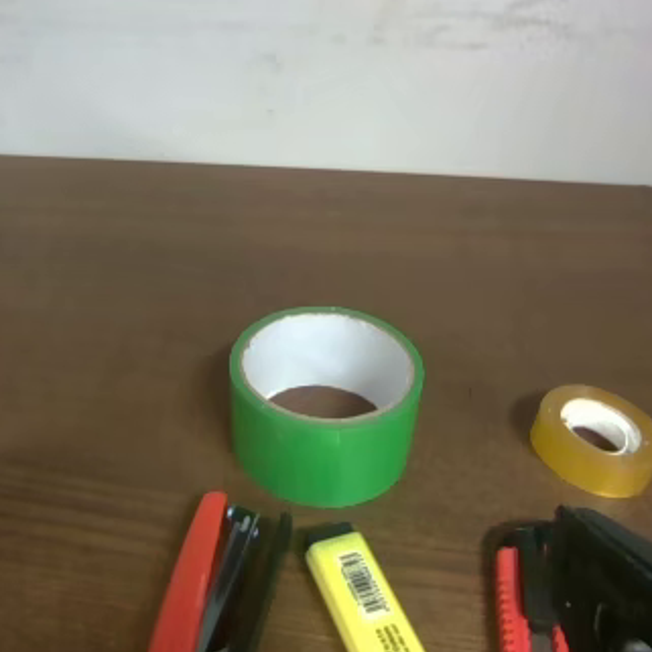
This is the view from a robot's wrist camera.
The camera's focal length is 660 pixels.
After a 90-degree clockwise rotation of the image, is the yellow pen @ x=376, y=632 positioned below or above the yellow tape roll @ x=598, y=439?
above
Taking x to grow rightward, would the offset dx = x_centre - x_object for the yellow tape roll @ x=598, y=439 be positive or negative?
negative
